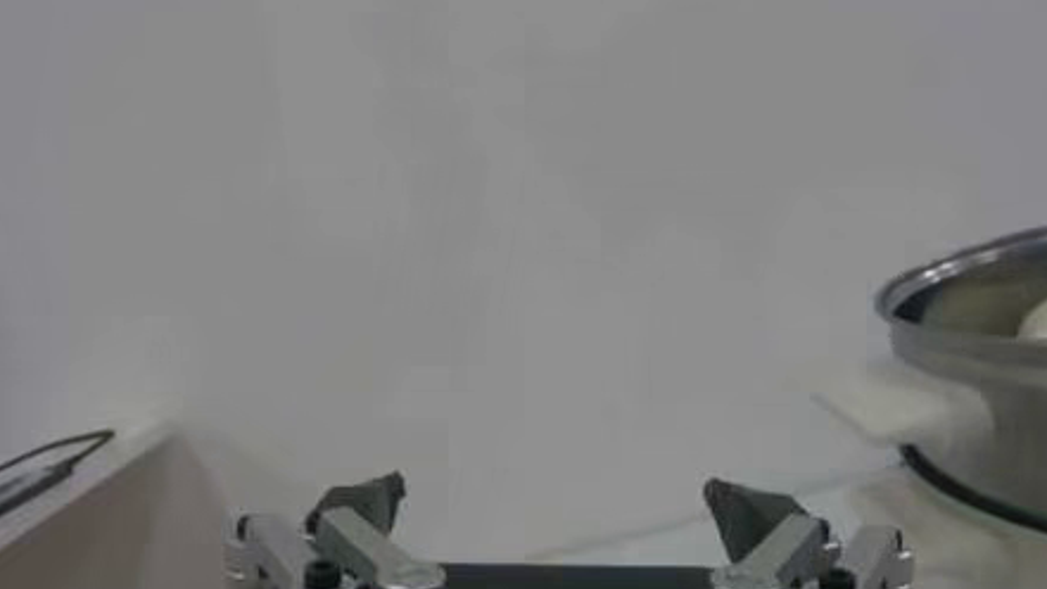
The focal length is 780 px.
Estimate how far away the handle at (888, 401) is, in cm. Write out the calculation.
Actual span ~ 7.0 cm
Endpoints: (817, 399), (988, 406)
Span in the image = sqrt((988 - 817)**2 + (406 - 399)**2) = 171 px
Depth = focal length * actual span / span in the image = 780 * 7.0 / 171 = 31.9 cm
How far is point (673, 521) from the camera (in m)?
0.690
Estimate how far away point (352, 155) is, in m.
0.658
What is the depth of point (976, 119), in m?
0.645
